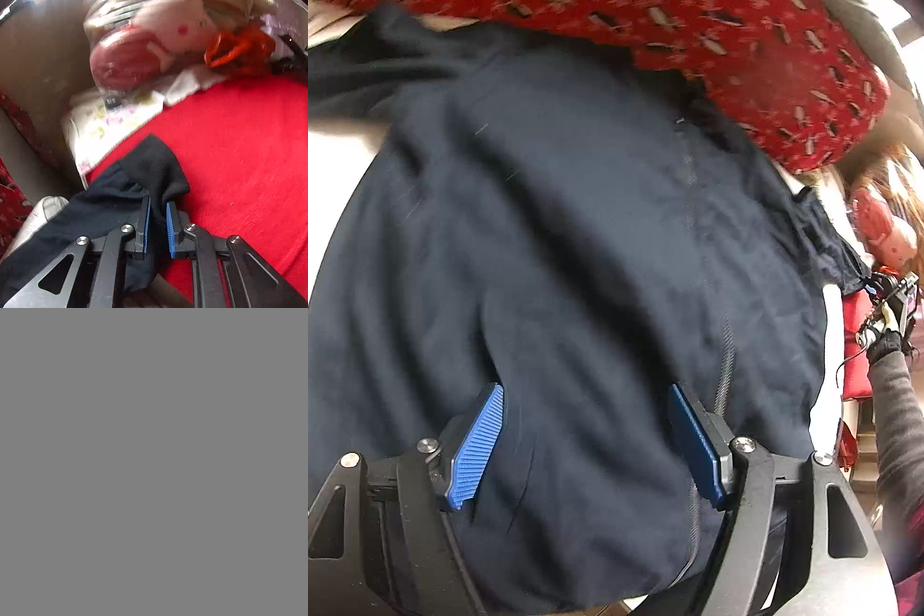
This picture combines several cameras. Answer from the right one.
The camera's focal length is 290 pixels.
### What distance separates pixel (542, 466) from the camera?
About 130 mm from the camera.

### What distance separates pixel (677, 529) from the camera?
About 169 mm from the camera.

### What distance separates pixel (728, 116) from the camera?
About 295 mm from the camera.

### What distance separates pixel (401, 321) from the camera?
About 108 mm from the camera.

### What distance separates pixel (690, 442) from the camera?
About 90 mm from the camera.

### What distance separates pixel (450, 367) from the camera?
About 116 mm from the camera.

